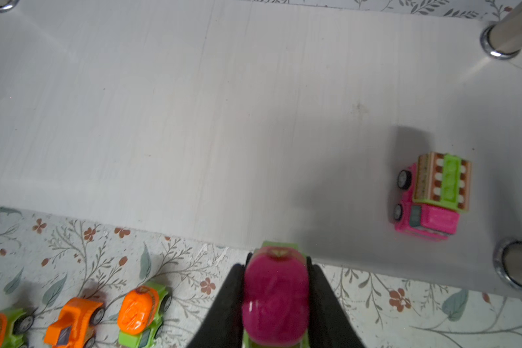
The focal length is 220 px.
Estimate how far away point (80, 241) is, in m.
0.231
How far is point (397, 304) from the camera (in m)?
0.203
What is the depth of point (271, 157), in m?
0.170
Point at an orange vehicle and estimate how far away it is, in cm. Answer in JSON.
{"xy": [70, 335], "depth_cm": 19.2}
